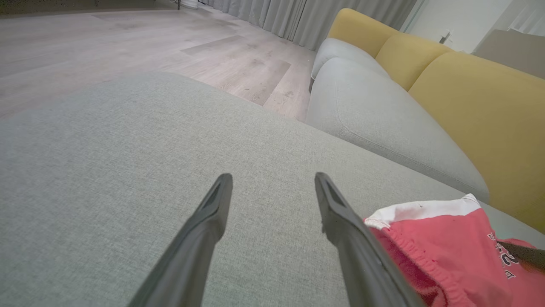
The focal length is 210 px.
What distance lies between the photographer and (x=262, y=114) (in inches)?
15.30

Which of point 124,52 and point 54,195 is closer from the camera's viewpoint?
point 54,195

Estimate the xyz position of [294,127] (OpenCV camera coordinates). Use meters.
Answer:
(0.042, -0.066, 0.390)

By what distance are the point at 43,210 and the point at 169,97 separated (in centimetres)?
22.3

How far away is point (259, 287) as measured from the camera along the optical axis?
164mm

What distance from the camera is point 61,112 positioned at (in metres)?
0.24

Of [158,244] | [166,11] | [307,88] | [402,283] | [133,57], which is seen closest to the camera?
[402,283]

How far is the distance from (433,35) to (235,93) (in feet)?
7.04

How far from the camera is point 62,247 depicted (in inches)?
5.67

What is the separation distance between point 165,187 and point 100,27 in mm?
1804

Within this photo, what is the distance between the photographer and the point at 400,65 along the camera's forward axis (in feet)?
5.50

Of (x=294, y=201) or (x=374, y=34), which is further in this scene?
(x=374, y=34)

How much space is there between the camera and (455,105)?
3.153ft

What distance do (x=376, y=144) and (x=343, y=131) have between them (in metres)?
0.09

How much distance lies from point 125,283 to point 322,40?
3775 mm

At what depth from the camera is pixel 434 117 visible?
3.500 feet

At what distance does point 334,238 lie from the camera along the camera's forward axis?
0.275 ft

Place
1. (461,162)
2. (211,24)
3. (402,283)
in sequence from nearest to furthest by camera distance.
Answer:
(402,283) < (461,162) < (211,24)

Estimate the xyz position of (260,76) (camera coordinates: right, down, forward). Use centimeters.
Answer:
(-9.3, -67.3, 161.9)

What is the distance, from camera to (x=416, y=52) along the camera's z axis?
1.52m

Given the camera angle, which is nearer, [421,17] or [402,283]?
[402,283]

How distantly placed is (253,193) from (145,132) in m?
0.15

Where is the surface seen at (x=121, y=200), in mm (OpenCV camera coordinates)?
(-134, 33, 180)
